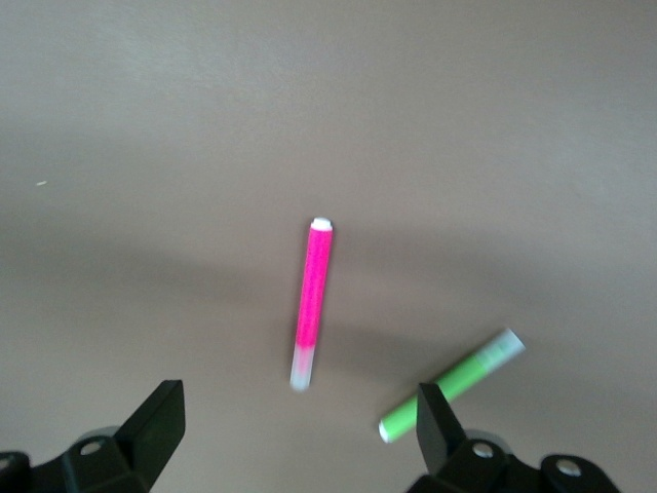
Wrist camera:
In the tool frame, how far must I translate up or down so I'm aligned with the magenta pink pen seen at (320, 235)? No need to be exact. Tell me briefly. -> Go 5cm up.
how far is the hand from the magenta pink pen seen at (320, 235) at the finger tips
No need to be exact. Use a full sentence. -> Distance from the claw tips to the magenta pink pen seen at (320, 235) is estimated at 13cm.
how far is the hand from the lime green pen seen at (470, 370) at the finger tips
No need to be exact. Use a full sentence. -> Distance from the claw tips to the lime green pen seen at (470, 370) is estimated at 18cm.
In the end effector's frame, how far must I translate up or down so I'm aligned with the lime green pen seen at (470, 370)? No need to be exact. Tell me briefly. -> Go 5cm down.
